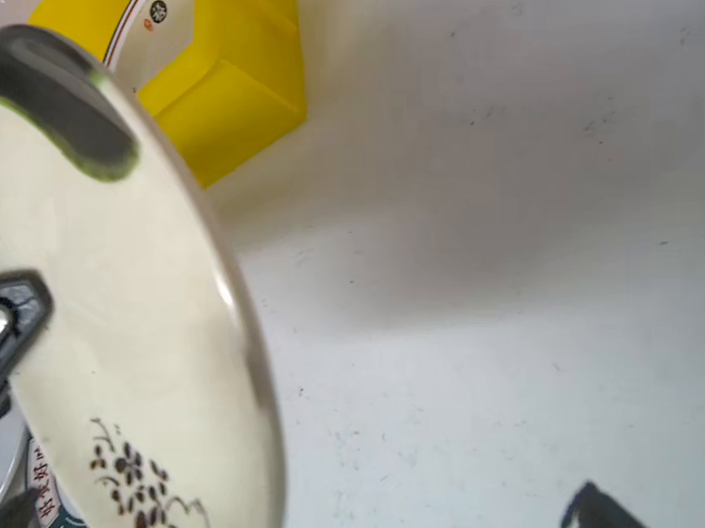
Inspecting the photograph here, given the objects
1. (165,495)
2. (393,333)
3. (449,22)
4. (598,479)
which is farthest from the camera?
(449,22)

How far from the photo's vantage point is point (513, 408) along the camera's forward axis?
0.769 feet

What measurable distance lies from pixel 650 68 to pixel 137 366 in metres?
0.22

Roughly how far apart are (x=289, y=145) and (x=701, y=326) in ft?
0.81

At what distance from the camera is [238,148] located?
14.50 inches

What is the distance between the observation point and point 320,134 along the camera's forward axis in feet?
1.13

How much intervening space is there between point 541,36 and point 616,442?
171 millimetres

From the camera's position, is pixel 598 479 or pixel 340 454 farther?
pixel 340 454

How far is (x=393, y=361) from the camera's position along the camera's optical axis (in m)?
0.27

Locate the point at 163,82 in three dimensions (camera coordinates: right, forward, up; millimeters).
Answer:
(-106, 291, 96)

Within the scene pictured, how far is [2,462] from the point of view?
19.63 inches

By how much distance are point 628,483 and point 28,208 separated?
22.1 cm

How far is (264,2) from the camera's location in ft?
1.12

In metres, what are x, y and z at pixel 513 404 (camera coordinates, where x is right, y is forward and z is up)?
(0.064, 0.235, -0.052)

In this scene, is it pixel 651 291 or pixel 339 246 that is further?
pixel 339 246

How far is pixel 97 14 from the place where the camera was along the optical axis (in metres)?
0.51

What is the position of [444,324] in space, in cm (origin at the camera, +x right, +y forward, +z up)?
(4.1, 26.1, -2.5)

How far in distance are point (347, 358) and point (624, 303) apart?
0.13 metres

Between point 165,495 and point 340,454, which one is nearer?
point 165,495

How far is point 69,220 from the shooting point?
16.2cm

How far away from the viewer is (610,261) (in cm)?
22.3

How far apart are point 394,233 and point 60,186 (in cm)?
17.3

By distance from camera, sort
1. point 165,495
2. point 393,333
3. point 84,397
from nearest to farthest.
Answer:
point 165,495, point 84,397, point 393,333
